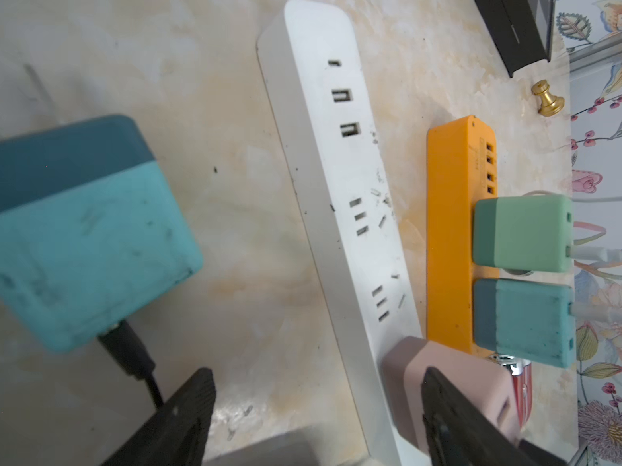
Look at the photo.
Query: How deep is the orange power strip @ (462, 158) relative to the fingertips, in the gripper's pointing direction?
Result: The orange power strip @ (462, 158) is 12.3 centimetres ahead.
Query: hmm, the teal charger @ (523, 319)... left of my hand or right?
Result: The teal charger @ (523, 319)? right.
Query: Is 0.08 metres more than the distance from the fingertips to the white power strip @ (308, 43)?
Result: No
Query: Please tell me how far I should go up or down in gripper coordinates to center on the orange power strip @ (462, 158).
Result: The TCP, moving up or down in the gripper's frame to center on the orange power strip @ (462, 158), needs to go 4.8 centimetres up.
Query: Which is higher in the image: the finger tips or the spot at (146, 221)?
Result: The spot at (146, 221) is higher in the image.
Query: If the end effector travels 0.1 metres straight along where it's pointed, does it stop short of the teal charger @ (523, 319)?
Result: No
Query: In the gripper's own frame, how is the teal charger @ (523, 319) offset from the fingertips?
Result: Measured from the fingertips in the gripper's own frame, the teal charger @ (523, 319) lies 11.6 centimetres right, 2.2 centimetres down and 5.3 centimetres forward.
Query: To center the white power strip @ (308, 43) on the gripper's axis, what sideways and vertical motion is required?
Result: To center the white power strip @ (308, 43) on the tool axis, the gripper moves 0.5 centimetres left and 10.3 centimetres up.
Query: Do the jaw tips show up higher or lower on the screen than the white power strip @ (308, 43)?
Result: The jaw tips are lower in the photo.
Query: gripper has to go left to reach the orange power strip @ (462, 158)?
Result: No
